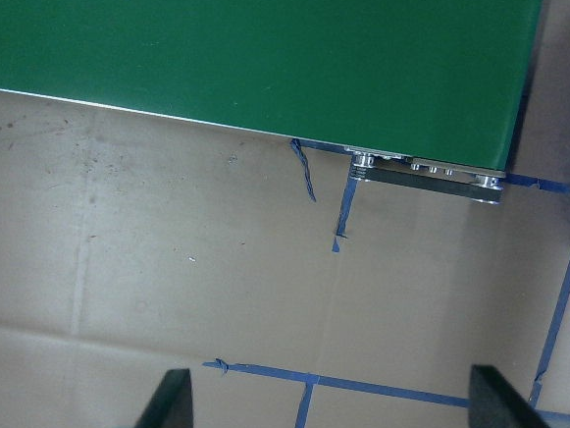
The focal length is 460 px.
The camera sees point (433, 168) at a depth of 37 centimetres.
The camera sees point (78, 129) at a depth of 44 centimetres.
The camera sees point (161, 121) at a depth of 44 centimetres.
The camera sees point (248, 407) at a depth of 48 centimetres.
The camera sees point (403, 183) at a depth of 39 centimetres.
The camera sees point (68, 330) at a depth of 47 centimetres.
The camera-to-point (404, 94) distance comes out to 36 centimetres.
